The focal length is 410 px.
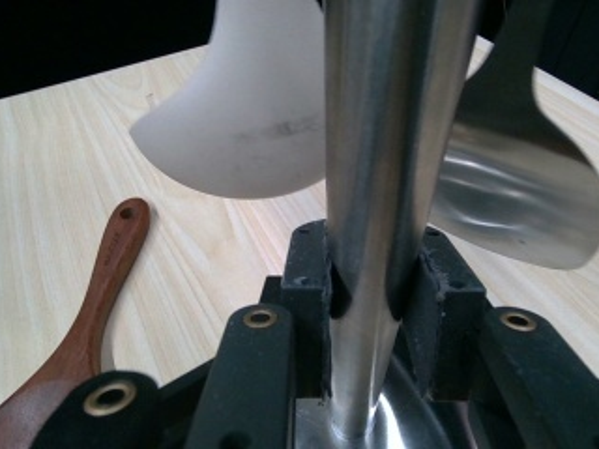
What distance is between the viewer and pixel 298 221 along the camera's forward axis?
0.899 ft

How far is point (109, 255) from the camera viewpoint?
250mm

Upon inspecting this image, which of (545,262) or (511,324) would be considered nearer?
(511,324)

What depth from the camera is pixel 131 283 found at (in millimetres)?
251

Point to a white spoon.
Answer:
(242, 113)

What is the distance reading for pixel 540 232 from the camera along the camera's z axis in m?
0.255

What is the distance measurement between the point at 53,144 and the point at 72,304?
0.540 feet

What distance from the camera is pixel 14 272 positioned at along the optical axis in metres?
0.263

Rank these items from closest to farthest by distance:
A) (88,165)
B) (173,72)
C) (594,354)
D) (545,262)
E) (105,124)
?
(594,354) → (545,262) → (88,165) → (105,124) → (173,72)

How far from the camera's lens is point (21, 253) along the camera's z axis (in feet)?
0.892

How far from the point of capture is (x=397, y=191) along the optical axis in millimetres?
60

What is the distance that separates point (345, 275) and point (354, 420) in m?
0.103

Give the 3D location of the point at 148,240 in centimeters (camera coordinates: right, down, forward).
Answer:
(-9.8, 1.0, 27.2)

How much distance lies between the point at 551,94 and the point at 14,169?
1.503 feet

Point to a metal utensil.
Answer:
(513, 186)

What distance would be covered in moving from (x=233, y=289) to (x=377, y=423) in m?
0.111

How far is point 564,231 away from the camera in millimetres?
257

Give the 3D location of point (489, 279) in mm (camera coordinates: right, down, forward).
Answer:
(114, 33, 237)

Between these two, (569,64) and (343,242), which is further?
(569,64)
